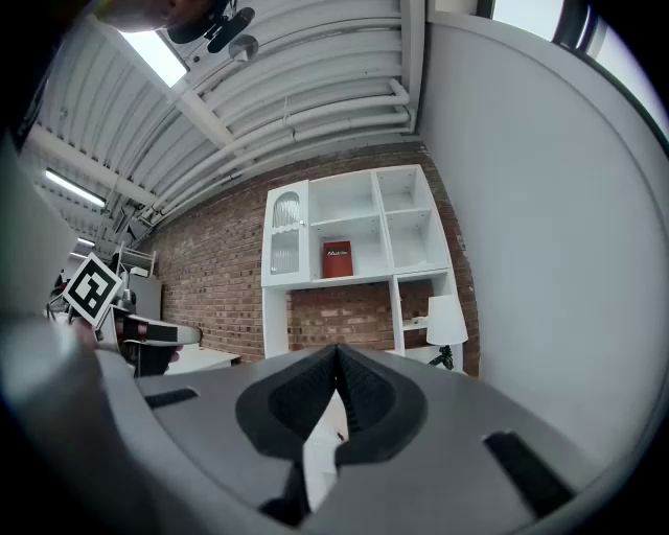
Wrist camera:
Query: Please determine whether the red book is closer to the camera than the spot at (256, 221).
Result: Yes.
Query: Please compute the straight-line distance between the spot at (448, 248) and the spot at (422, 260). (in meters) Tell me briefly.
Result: Best guess: 0.264 m.
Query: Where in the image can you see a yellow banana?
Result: I'd need a view that shows the yellow banana, and this one doesn't.
